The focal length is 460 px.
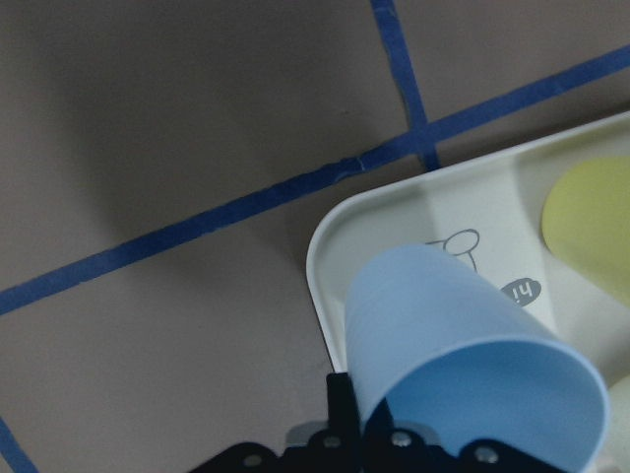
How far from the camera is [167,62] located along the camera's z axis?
185 millimetres

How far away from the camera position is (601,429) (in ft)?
0.47

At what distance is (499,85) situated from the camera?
211 millimetres

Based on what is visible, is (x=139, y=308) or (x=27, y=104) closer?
(x=27, y=104)

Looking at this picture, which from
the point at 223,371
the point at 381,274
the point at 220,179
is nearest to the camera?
the point at 381,274

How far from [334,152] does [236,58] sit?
57mm

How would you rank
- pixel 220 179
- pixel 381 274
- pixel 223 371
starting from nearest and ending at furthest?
pixel 381 274
pixel 220 179
pixel 223 371

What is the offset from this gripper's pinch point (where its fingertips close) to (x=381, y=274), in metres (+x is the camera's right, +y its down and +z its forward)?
(0.012, -0.043, 0.017)

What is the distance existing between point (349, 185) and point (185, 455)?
0.517ft

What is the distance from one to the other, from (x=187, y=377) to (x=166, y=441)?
0.04 metres

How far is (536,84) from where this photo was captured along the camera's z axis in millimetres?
214

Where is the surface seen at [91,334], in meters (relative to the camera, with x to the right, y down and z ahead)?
(-0.103, 0.044, 0.207)

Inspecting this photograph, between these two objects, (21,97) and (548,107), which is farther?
(548,107)

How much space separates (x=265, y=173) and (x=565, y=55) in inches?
5.94

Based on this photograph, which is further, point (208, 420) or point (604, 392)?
point (208, 420)

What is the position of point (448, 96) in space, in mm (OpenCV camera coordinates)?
(60, -65, 208)

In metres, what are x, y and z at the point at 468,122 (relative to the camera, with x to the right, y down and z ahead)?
(0.070, -0.054, 0.213)

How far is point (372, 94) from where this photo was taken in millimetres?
202

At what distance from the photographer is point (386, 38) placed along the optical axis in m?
0.20

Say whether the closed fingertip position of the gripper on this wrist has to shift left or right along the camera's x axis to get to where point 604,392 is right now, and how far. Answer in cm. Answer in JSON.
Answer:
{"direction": "right", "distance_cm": 7.7}

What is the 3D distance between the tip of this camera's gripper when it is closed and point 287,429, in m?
0.09

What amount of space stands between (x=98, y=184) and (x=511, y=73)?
0.624 ft

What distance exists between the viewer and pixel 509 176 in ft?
0.71

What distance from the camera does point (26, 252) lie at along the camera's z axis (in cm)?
19.4

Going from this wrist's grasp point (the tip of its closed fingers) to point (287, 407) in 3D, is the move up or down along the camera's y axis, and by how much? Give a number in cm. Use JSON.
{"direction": "down", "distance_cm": 2.8}

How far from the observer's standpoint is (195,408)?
0.22 m
